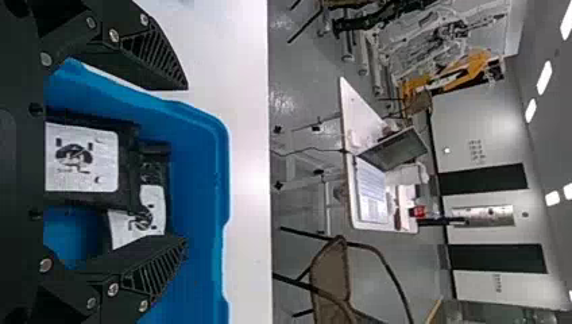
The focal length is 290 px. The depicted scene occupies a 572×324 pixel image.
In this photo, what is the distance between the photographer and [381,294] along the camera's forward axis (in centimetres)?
342.1

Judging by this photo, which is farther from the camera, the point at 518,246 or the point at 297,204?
the point at 518,246

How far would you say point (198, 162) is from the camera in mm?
349

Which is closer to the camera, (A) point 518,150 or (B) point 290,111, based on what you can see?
(B) point 290,111

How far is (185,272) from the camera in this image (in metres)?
0.326

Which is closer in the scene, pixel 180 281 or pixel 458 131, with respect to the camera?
pixel 180 281

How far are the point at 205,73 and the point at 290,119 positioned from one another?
179.3 cm

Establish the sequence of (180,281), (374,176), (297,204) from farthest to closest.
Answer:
(297,204)
(374,176)
(180,281)

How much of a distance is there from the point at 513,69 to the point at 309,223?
7421mm

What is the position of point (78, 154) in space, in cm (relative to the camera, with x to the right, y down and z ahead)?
(-17.0, -0.5, 23.4)

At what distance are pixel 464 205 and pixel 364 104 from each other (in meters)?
7.335

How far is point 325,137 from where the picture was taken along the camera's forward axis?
2.612m

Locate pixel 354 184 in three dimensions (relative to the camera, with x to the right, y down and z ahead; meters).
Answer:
(0.231, 0.084, 1.057)

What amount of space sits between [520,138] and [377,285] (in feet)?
19.184

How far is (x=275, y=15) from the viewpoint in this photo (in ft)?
7.502

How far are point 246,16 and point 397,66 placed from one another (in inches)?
216.14

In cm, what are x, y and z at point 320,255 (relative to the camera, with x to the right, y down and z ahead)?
(13.6, 42.6, 131.3)

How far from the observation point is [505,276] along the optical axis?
6908 millimetres

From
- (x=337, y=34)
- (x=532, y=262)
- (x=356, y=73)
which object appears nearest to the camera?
(x=337, y=34)

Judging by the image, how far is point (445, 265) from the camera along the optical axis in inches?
293.07

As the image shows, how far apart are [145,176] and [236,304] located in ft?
0.794

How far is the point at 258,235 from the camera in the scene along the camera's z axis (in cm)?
48.9

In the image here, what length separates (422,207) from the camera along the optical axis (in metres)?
1.789
